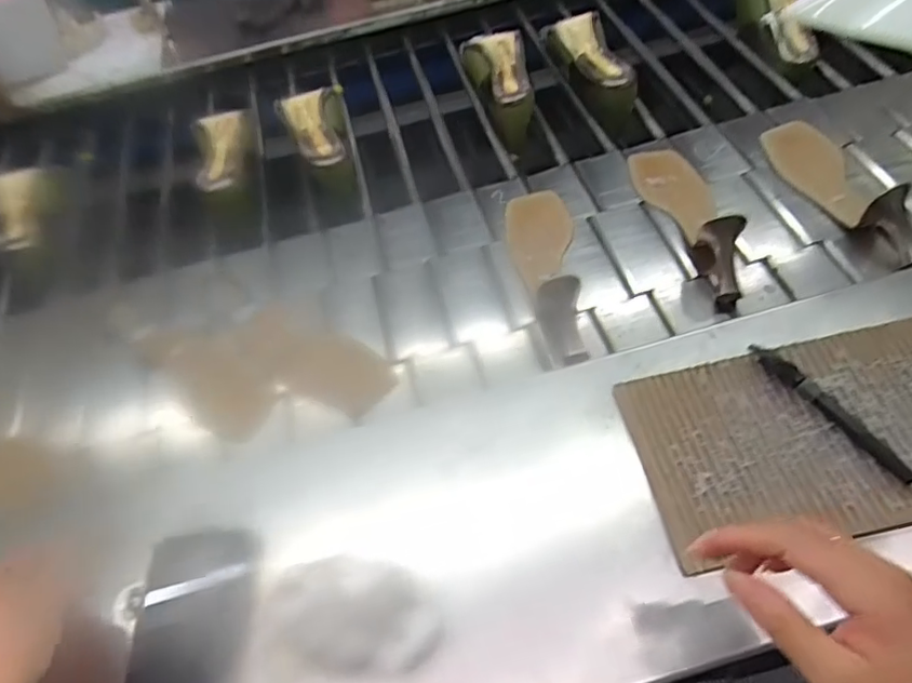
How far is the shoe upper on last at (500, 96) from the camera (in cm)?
83.5
